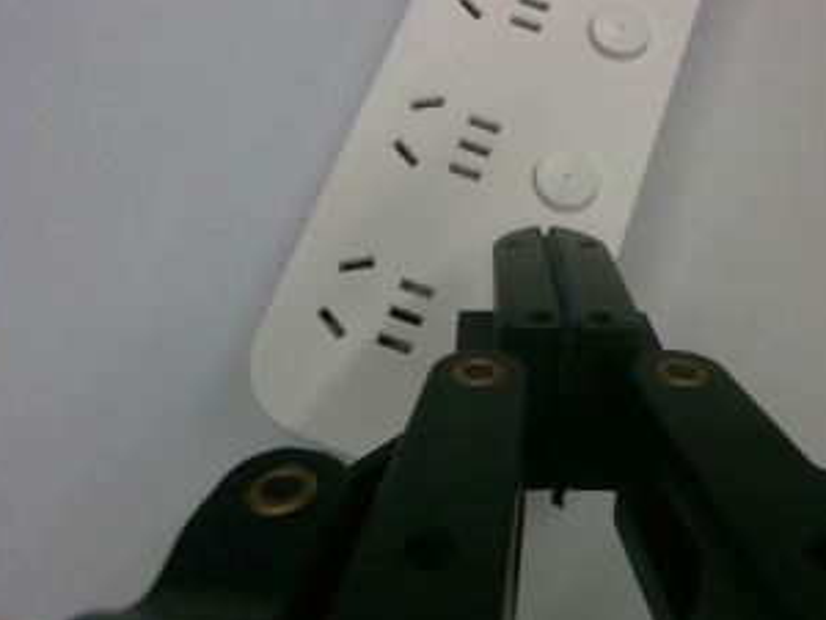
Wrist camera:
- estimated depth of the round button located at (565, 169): 0.13 meters
